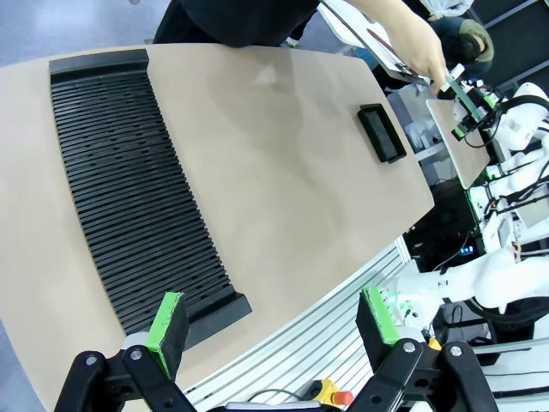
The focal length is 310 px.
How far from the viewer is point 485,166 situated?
2.193 meters

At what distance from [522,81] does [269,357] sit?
4.784 meters

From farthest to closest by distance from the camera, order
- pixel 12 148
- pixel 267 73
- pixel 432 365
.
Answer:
pixel 267 73
pixel 12 148
pixel 432 365

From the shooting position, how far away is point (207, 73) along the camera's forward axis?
1.944ft

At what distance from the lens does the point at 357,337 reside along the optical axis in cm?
82.6

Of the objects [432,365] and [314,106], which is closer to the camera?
[432,365]

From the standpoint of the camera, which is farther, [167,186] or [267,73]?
[267,73]

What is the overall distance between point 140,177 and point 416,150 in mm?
2139

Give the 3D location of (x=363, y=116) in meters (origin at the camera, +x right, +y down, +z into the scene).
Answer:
(0.261, -0.276, 0.858)

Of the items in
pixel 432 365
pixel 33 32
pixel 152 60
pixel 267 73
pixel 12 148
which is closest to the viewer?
pixel 432 365

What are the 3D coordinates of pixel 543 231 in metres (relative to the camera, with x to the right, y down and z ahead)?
(3.024, 0.233, 2.546)

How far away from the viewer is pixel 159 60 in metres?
0.534

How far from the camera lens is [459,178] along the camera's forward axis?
184.5 centimetres

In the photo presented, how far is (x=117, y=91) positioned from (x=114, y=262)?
27.6cm

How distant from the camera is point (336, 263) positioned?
0.646 m

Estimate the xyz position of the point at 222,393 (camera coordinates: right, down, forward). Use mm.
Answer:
(-108, 384, 571)

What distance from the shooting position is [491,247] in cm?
171.2

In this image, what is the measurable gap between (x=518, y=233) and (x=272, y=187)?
3.121 meters

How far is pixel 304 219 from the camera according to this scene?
2.059 feet

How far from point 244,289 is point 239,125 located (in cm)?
31.6

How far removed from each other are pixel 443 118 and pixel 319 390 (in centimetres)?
182.0

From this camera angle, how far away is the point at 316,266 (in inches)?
24.08

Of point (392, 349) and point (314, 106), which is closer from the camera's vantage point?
point (392, 349)
